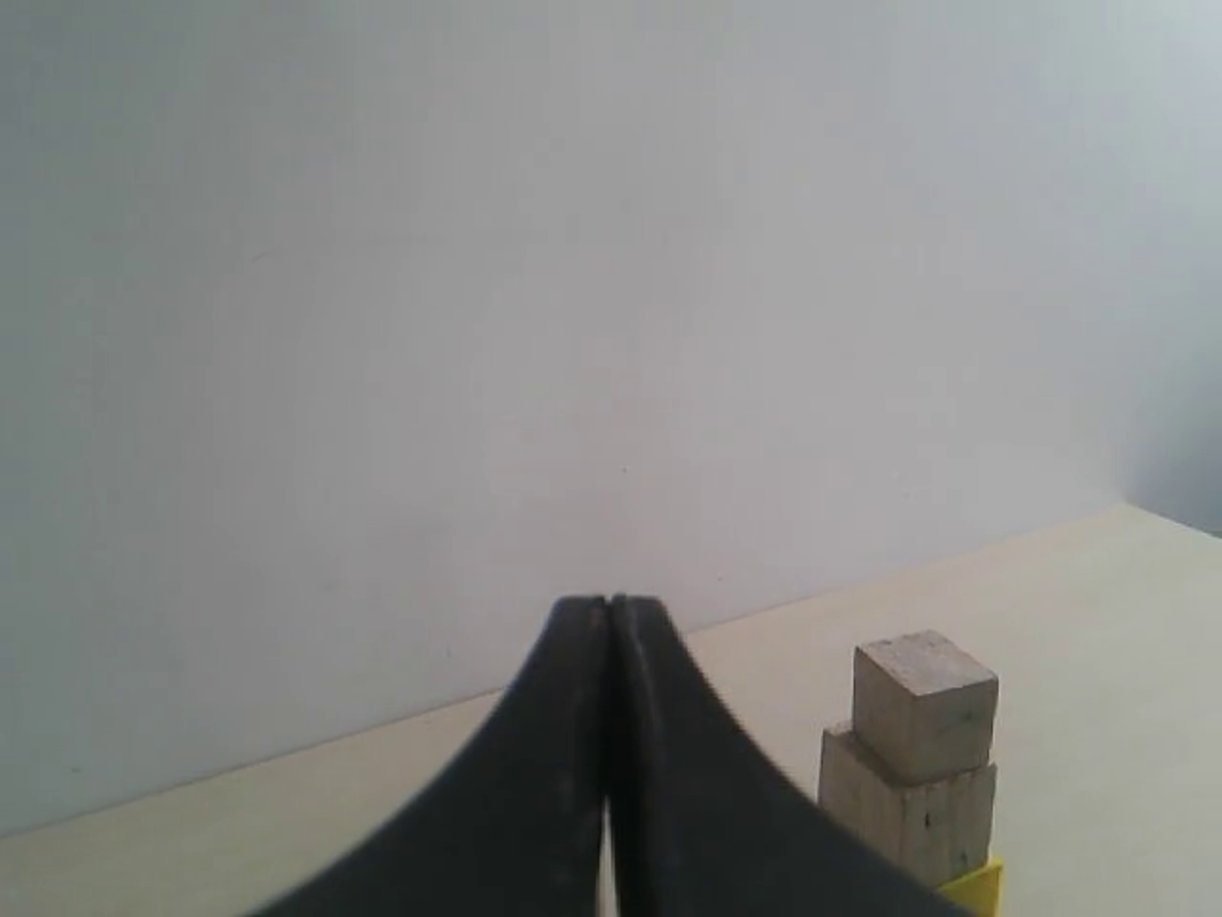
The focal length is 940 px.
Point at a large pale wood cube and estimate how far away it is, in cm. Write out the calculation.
Pixel: (923, 696)
Opposite edges: (925, 631), (925, 782)
Size in the image = 782 - 631 = 151 px
Physical size ~ 5.9 cm
Distance from the camera = focal length * physical size / size in the image = 940 * 5.9 / 151 = 36.7 cm
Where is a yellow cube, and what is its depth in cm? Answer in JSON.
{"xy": [978, 889], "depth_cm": 38.9}
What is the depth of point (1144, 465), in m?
1.049
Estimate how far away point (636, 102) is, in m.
0.655
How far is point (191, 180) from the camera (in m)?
0.547
